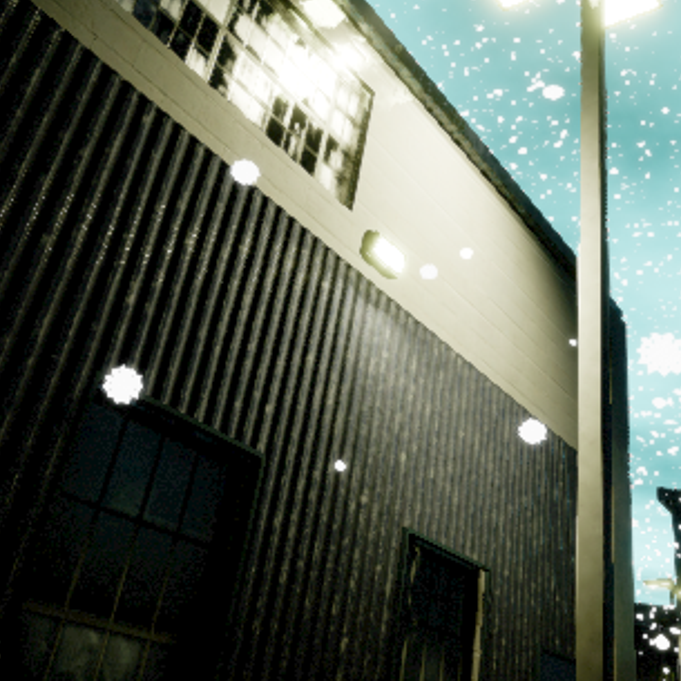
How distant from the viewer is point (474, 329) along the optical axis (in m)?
8.30

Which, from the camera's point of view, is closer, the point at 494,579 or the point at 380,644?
the point at 380,644

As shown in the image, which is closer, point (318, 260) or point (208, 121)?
point (208, 121)

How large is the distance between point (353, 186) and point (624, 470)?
646 cm

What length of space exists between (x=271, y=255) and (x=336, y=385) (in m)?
1.26

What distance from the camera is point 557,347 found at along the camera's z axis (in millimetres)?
10140

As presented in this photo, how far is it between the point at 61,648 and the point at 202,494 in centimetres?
132

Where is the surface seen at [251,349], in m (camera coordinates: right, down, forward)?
(-0.69, 0.04, 5.38)

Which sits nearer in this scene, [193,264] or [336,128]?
[193,264]

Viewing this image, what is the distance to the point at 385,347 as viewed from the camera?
6.83 meters

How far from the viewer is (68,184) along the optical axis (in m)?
4.20

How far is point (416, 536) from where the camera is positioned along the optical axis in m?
6.86

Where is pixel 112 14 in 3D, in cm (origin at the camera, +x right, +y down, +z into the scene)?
(-158, -228, 460)

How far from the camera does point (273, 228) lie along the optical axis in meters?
5.73

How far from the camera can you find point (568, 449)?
32.6ft

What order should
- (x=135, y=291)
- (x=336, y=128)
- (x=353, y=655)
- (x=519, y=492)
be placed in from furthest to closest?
1. (x=519, y=492)
2. (x=336, y=128)
3. (x=353, y=655)
4. (x=135, y=291)

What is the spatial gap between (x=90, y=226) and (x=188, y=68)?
1.64 meters

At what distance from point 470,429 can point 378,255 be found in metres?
2.34

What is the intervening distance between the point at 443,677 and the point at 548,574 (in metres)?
2.28

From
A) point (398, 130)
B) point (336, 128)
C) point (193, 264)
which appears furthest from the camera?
point (398, 130)

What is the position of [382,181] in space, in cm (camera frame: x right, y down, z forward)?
(41, -162, 715)

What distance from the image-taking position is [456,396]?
25.5ft

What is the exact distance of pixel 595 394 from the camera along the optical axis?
584 cm
